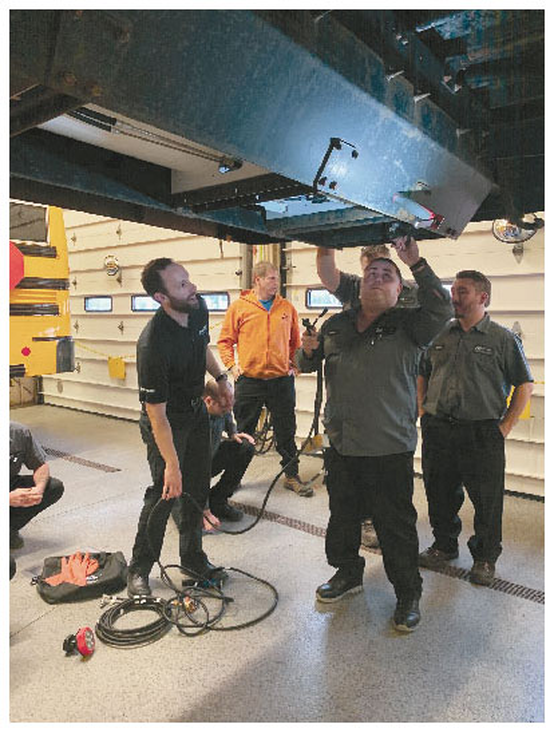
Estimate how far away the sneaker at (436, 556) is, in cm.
297.5
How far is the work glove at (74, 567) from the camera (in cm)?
272.9
